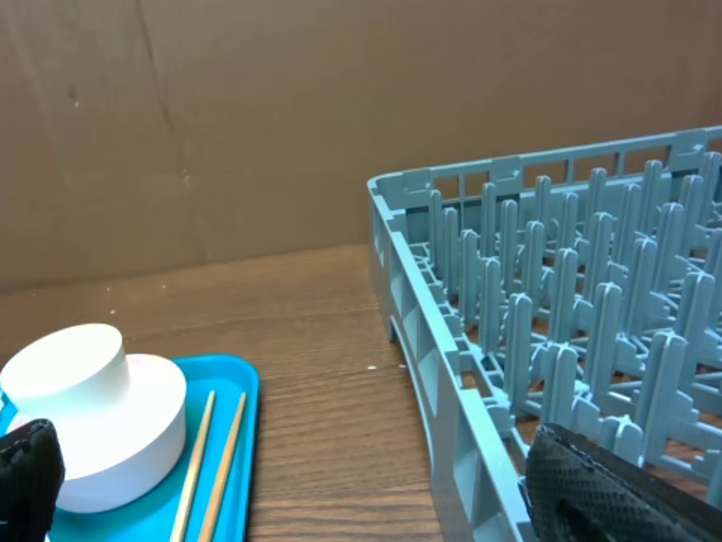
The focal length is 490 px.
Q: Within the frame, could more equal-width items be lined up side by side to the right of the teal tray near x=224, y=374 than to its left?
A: yes
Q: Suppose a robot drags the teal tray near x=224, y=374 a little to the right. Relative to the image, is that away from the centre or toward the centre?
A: toward the centre
